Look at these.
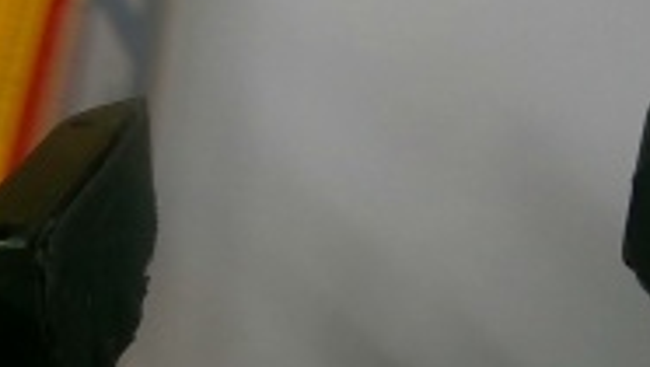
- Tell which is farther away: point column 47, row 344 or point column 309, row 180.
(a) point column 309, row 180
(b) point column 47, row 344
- a
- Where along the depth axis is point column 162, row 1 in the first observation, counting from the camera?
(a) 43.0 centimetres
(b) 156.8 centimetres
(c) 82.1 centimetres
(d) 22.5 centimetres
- d
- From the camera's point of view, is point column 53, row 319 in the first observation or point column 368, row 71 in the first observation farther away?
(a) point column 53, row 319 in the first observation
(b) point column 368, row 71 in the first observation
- b
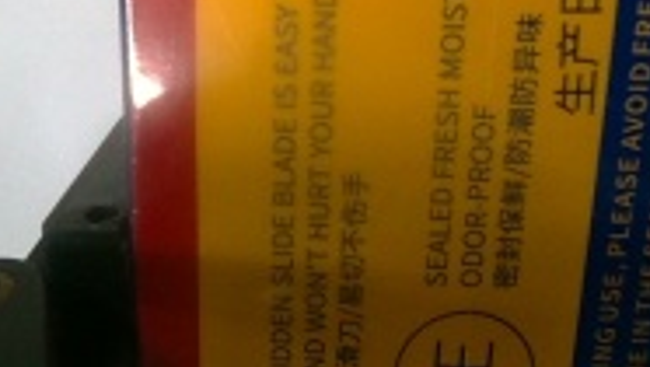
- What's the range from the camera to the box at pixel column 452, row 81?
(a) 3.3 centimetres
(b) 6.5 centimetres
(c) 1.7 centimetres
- b
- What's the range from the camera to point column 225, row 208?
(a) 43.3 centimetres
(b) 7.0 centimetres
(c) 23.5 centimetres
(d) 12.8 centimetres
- b
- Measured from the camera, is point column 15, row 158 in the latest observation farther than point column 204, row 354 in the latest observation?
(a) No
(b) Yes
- b
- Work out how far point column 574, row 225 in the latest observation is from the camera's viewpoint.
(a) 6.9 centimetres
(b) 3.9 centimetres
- a
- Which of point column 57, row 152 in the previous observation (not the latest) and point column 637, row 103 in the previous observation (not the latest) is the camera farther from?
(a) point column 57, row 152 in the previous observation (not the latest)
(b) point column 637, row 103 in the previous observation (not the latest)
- b
